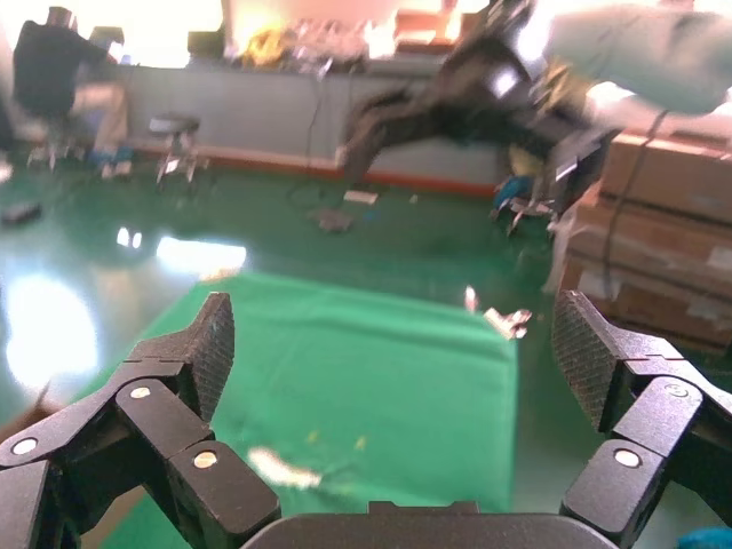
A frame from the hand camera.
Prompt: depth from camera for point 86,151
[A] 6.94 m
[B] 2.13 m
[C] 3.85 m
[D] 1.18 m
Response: [C] 3.85 m

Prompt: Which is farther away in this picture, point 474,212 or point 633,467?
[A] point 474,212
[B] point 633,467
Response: [A] point 474,212

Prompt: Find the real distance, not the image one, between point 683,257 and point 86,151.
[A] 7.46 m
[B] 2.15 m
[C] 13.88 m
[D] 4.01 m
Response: [D] 4.01 m

